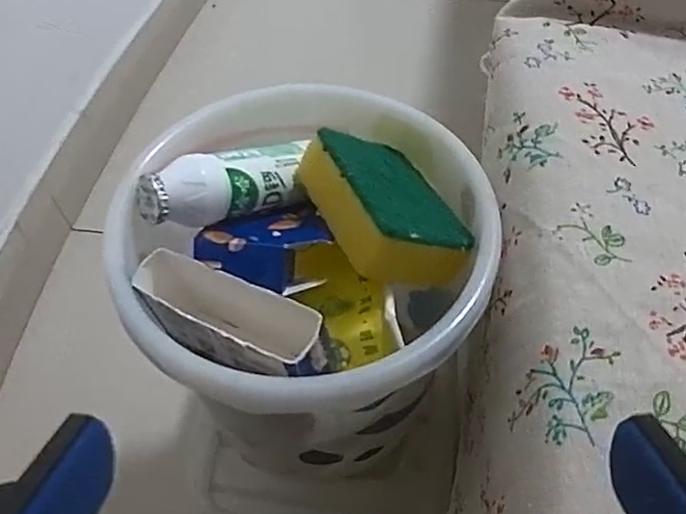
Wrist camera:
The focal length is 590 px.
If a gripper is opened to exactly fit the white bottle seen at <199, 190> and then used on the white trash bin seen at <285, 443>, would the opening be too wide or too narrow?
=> Too narrow.
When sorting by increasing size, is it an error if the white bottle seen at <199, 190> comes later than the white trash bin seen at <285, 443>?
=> Yes.
